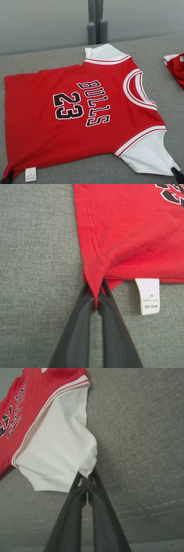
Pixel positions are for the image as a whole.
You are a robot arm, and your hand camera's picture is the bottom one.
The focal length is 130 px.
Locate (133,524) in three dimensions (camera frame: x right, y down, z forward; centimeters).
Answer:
(3.3, 5.2, 10.2)

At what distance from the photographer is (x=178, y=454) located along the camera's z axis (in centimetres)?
8.7

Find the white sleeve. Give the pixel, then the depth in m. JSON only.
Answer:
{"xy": [57, 452], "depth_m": 0.135}

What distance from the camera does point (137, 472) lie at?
0.329 ft

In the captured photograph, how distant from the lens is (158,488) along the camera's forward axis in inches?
3.61

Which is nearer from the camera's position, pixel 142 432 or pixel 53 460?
pixel 142 432

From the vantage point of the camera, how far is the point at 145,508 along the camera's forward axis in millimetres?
97

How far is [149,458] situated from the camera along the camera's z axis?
9.7cm

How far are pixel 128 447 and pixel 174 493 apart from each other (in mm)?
46

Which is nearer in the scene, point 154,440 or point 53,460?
point 154,440

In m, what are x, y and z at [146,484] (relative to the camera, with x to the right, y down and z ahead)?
(0.041, 0.018, 0.096)

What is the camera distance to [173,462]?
89 mm

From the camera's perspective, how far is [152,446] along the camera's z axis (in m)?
0.10

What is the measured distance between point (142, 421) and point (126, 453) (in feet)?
0.09

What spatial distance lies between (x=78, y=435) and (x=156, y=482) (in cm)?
7.8

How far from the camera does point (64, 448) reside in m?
0.13

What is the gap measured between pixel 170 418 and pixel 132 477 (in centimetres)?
5.1
